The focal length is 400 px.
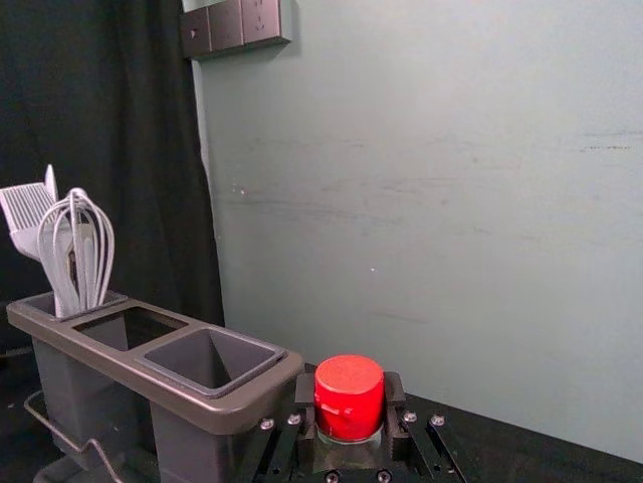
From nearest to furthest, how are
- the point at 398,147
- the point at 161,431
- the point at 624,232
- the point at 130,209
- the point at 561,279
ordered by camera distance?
the point at 161,431, the point at 624,232, the point at 561,279, the point at 398,147, the point at 130,209

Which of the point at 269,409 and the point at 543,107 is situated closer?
the point at 269,409

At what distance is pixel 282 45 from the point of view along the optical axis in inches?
29.65

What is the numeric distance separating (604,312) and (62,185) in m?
0.952

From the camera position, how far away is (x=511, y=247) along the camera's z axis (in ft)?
2.036

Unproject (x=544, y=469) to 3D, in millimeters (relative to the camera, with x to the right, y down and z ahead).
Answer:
(190, 193, 333)

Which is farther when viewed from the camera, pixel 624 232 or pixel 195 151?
pixel 195 151

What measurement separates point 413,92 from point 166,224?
600 mm

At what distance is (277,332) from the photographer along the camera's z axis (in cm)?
91.4

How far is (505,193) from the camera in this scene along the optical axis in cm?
60.9

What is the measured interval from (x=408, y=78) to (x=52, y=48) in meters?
0.630

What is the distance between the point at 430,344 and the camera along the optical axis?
72.6cm

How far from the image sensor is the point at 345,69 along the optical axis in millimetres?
701

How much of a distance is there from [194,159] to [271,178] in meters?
0.191

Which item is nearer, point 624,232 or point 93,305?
point 93,305

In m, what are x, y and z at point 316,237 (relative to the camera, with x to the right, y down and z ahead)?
(-0.008, -0.009, 0.806)

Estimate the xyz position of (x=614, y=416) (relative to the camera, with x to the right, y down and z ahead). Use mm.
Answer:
(445, 263, 595)

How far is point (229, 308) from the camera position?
0.979 meters

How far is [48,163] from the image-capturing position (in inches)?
28.77

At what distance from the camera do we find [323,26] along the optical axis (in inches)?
27.76

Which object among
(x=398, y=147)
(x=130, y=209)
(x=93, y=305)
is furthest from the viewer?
(x=130, y=209)

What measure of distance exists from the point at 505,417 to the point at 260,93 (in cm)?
76.1

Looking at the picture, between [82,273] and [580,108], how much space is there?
0.621m
